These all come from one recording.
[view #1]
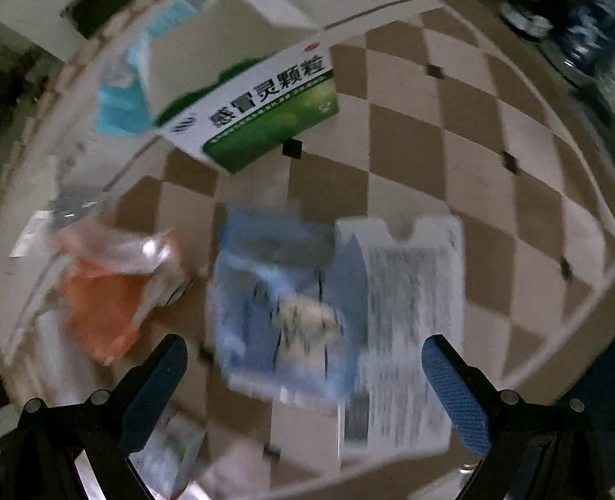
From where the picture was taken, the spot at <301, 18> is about 9 cm away.
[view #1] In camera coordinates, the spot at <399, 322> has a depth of 15 cm.
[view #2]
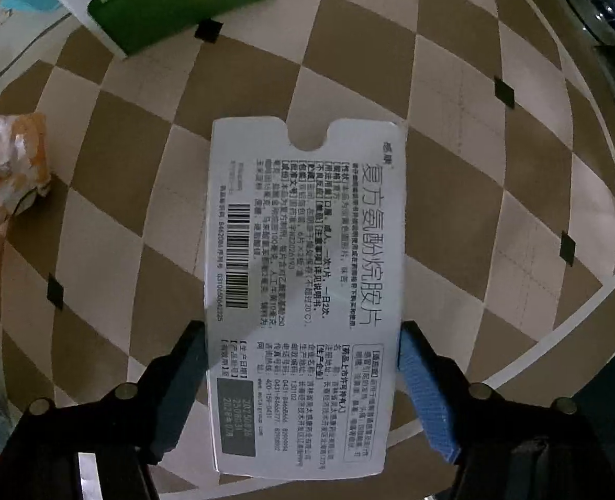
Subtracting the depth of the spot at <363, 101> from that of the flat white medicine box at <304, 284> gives -2 cm.
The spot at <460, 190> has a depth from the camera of 14 cm.
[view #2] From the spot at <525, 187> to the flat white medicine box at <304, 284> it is 13 cm.
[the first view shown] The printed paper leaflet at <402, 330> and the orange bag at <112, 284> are 18 cm apart.
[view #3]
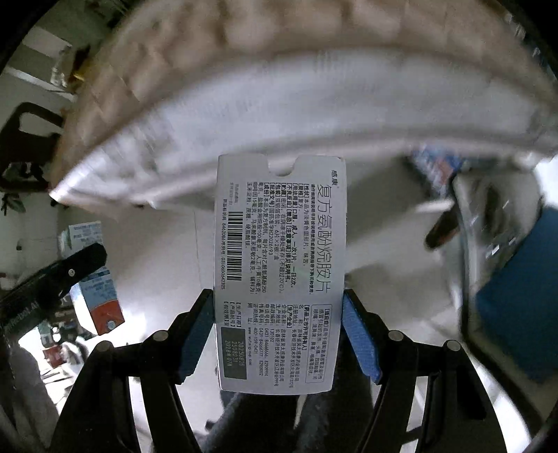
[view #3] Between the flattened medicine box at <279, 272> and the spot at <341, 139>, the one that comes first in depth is the flattened medicine box at <279, 272>.
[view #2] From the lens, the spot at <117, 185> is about 14 cm away.
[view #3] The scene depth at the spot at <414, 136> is 19 cm.
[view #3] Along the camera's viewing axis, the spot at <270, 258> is 12 cm out.
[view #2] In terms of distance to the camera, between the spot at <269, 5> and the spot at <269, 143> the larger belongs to the spot at <269, 5>.
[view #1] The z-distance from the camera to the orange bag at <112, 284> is 15 cm.
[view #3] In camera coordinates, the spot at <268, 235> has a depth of 12 cm.
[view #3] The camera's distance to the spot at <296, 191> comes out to 12 cm.
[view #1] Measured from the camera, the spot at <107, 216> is 19 cm away.
